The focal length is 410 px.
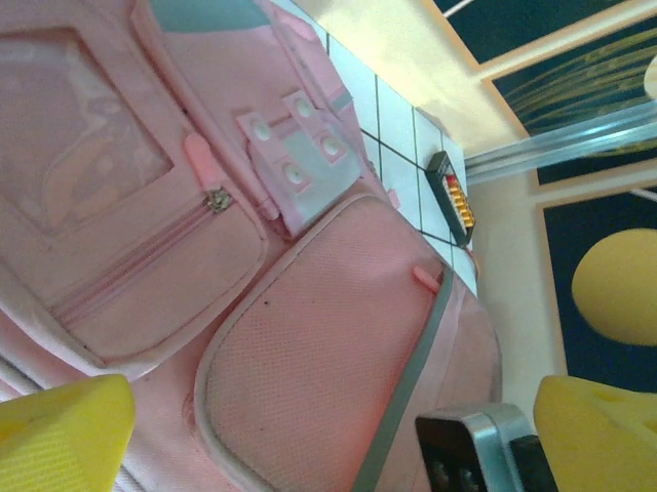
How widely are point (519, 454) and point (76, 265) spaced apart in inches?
6.67

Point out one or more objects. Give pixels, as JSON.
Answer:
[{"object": "grey-trimmed mesh pocket", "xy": [329, 349]}]

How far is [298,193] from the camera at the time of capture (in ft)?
0.82

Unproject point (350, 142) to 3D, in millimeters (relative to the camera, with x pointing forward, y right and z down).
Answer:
(322, 19, -84)

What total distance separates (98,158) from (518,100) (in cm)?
60.7

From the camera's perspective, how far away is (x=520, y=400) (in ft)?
2.25

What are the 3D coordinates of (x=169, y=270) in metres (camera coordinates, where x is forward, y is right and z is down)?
(0.181, -0.070, 0.010)

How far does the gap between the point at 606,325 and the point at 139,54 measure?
28.44 inches

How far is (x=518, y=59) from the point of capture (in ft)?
1.68

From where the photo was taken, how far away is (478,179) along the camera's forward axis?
79.0cm

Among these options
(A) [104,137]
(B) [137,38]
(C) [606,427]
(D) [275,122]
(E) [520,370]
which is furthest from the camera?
(E) [520,370]

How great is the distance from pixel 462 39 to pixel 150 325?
0.47 m

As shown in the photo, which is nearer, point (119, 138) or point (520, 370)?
point (119, 138)

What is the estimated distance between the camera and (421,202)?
581 millimetres

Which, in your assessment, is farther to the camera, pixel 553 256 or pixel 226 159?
pixel 553 256

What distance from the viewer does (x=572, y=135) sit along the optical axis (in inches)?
26.81

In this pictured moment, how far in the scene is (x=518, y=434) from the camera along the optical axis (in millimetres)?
127

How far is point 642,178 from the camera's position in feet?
2.09
